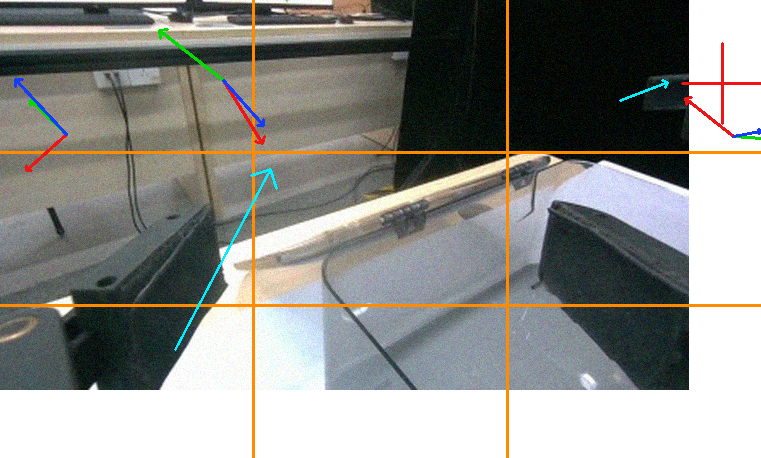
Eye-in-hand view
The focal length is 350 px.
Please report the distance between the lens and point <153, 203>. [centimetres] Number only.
151.2
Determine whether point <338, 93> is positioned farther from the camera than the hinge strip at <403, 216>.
Yes.
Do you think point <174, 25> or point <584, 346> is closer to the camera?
point <584, 346>
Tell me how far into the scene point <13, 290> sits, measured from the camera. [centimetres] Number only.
113.0
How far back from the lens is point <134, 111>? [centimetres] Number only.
110.4
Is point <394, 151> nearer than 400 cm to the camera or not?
Yes.
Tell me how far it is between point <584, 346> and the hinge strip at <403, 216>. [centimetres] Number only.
16.3
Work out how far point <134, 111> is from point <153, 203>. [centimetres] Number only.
53.2
